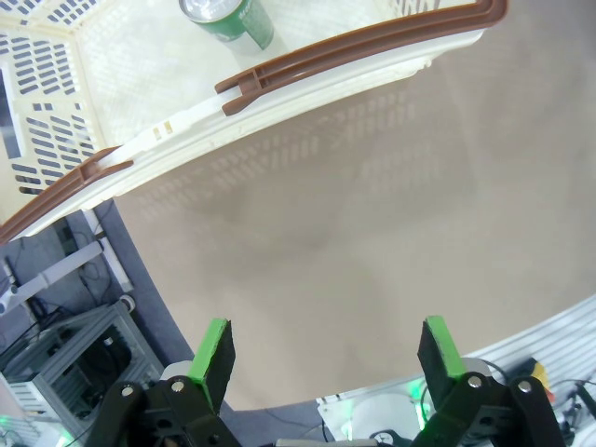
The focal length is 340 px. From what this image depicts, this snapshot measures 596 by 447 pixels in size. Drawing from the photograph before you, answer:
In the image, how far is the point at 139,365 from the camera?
52.37 inches

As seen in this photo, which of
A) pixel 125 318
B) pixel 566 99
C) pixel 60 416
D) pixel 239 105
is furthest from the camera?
pixel 125 318

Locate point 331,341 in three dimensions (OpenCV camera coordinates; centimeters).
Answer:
(4.3, 14.1, 41.1)

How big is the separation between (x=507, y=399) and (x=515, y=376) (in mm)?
670

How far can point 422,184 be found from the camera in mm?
345

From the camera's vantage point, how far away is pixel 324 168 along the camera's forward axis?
0.35 m

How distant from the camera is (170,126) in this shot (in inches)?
6.30

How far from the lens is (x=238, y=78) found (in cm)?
14.3

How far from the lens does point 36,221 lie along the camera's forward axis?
0.596 ft

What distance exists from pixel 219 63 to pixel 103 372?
1.51m

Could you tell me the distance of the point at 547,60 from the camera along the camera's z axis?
281 mm

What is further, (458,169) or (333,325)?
(333,325)

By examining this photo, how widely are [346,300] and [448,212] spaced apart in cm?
15.5

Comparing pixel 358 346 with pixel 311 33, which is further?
pixel 358 346

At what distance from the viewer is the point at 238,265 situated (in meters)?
0.40

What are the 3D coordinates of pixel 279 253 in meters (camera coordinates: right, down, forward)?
(-0.019, 0.028, 0.385)

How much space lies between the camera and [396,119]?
1.078 ft

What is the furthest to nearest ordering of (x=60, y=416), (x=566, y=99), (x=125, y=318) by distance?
(x=125, y=318), (x=60, y=416), (x=566, y=99)

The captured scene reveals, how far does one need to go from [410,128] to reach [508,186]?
136 millimetres

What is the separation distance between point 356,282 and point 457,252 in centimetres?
12.5

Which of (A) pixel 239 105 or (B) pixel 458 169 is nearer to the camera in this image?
(A) pixel 239 105

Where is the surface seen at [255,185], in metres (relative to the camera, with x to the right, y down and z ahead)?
(-0.045, -0.048, 0.365)

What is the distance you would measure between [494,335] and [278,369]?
0.30 metres
